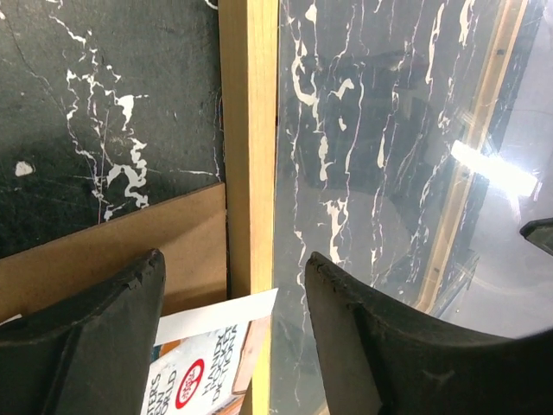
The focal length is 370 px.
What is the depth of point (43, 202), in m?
0.113
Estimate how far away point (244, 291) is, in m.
0.186
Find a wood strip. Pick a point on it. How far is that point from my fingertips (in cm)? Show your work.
Where the fingertips would meet: at (233, 255), depth ≈ 14.9 cm
Wood strip: at (247, 16), depth ≈ 12.4 cm
Forward = object depth - fingertip depth = 12.4 - 14.9 = -2.5 cm
Right of the fingertips ≈ 0.5 cm
Down from the fingertips ≈ -8.3 cm
Straight-line distance = √(forward² + right² + down²) = √((-2.5)² + 0.5² + (-8.3)²) = 8.7 cm
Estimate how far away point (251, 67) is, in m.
0.131
